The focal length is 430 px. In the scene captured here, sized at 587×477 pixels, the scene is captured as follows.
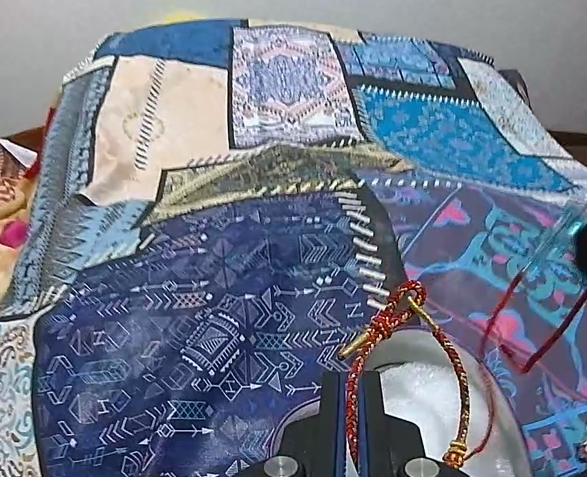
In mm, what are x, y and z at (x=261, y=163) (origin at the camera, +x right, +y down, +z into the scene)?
(-32, -74, 412)

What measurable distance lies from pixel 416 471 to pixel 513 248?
0.213 metres

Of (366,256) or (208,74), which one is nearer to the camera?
(366,256)

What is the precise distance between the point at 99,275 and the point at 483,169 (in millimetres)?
427

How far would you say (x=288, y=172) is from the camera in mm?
351

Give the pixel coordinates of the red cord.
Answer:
(556,335)

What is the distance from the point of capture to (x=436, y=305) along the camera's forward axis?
0.719 ft

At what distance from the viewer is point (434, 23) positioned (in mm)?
1334

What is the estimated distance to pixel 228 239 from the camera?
0.798 feet

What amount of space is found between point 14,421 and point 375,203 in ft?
0.844

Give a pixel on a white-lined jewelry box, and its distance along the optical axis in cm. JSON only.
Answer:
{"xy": [436, 414], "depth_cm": 15.6}

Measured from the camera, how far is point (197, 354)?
0.623 ft

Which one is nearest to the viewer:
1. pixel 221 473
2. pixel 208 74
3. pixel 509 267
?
pixel 221 473

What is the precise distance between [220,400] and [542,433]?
0.512 feet

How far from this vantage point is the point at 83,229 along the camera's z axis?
0.979ft

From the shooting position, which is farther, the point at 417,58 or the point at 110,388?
the point at 417,58

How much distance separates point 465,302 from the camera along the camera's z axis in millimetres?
219

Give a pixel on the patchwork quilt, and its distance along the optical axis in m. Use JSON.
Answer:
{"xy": [215, 331], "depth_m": 0.200}

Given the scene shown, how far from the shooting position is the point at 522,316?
211 mm

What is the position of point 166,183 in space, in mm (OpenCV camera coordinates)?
(-128, -57, 413)
